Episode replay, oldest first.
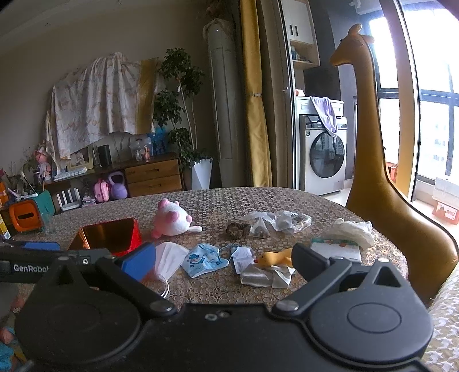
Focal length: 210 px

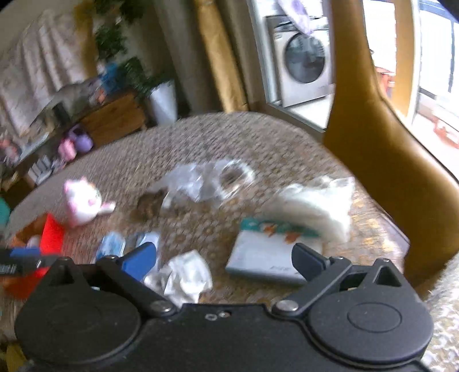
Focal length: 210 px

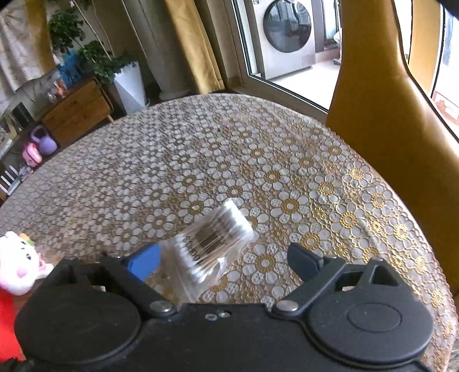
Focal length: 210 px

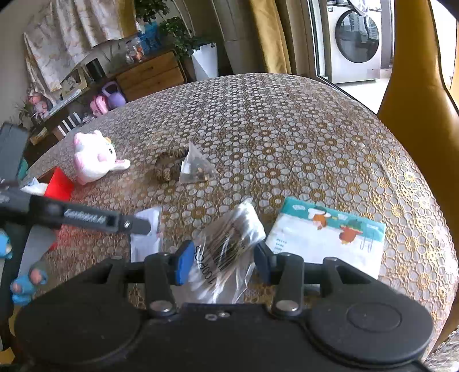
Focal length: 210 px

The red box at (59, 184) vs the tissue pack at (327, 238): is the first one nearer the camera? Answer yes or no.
no
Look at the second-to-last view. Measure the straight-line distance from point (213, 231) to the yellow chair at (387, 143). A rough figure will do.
approx. 0.5m
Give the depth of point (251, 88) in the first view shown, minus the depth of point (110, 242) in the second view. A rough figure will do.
1.3m
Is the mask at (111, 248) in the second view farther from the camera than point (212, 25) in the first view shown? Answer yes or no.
no
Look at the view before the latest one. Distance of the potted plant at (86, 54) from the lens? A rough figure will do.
approx. 1.0m
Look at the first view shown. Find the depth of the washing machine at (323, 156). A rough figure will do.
approx. 2.0m
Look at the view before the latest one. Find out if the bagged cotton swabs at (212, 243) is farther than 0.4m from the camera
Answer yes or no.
no
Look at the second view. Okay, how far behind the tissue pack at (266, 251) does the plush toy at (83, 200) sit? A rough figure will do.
approx. 0.1m
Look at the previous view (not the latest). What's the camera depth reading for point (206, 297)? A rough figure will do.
approx. 0.2m
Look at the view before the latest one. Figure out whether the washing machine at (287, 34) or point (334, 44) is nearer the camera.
the washing machine at (287, 34)
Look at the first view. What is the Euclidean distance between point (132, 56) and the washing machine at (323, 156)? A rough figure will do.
approx. 2.2m
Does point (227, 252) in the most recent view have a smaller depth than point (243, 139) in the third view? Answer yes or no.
yes
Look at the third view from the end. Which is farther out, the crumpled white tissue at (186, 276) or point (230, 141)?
point (230, 141)
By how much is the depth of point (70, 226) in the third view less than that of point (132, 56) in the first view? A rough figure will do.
1.4m
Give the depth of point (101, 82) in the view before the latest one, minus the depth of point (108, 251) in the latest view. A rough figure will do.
0.9m
